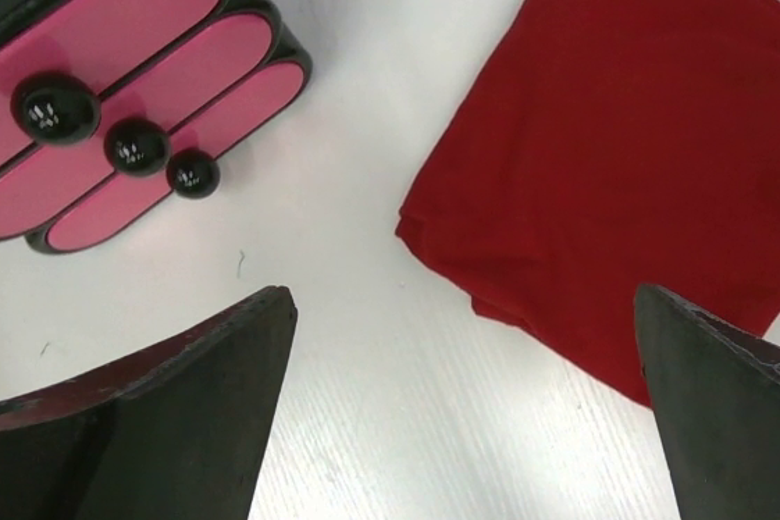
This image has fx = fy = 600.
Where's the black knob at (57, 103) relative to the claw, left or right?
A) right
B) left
B
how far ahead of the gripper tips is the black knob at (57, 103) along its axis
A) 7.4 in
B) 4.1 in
B
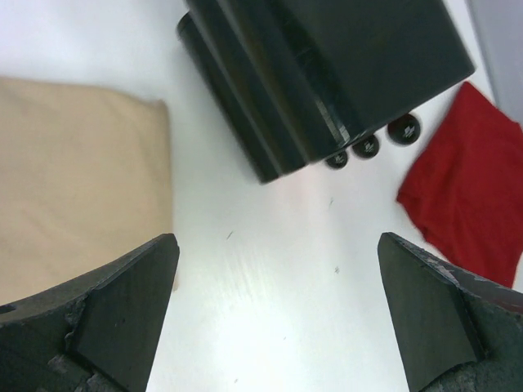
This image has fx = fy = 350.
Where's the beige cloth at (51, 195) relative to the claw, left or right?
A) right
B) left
B
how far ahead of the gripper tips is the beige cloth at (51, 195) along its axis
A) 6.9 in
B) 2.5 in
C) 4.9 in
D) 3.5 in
C
